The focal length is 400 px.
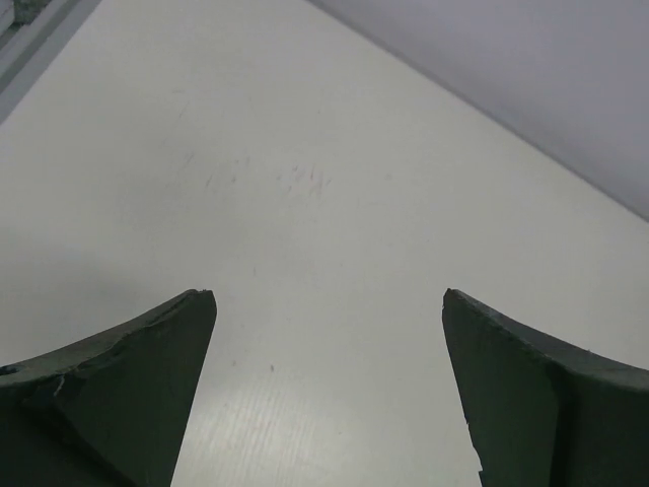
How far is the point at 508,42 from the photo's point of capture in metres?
0.480

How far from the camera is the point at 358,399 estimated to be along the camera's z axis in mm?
387

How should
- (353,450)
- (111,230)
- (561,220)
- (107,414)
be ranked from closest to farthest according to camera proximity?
(107,414)
(111,230)
(353,450)
(561,220)

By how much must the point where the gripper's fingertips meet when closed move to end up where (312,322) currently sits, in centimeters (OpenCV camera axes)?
(-1.2, 5.5, 24.0)

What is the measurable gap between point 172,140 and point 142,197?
66mm

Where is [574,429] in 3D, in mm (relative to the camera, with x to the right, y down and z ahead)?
(43, 32, 68)

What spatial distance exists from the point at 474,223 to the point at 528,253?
0.096 metres

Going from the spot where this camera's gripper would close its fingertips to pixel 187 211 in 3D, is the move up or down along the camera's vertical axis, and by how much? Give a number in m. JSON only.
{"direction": "up", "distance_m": 0.052}

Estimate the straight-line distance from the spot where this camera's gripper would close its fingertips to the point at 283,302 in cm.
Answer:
24.0

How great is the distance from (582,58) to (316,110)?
0.325 m

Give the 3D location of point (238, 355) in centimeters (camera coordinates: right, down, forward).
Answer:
(-7.7, 9.7, 35.5)

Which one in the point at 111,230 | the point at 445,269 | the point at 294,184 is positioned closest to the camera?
the point at 111,230

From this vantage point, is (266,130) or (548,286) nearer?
(266,130)

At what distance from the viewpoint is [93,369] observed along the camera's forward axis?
7.5 cm

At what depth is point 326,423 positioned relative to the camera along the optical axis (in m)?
0.369

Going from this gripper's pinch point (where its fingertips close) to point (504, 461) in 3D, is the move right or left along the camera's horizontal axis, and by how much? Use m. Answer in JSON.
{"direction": "right", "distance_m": 0.044}

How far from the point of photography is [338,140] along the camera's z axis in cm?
46.0

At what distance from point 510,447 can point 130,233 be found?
33.7 centimetres

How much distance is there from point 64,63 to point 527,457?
17.81 inches

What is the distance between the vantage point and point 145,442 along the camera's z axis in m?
0.097

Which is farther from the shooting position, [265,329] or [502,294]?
[502,294]

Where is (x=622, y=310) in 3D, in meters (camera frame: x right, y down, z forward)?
(0.438, 0.094, 0.580)

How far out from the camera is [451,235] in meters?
0.488

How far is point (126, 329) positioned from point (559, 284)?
0.578 metres

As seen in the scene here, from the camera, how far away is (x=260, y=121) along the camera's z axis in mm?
426

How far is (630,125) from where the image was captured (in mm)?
530

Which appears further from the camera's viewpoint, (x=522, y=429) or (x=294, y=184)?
(x=294, y=184)
